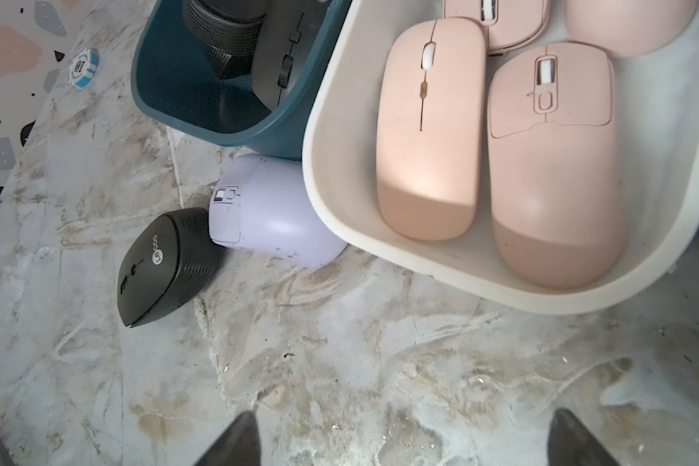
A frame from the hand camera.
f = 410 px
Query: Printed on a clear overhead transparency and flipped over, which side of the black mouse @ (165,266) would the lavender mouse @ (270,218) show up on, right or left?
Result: Left.
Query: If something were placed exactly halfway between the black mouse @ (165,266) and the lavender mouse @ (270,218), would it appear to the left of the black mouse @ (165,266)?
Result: No.
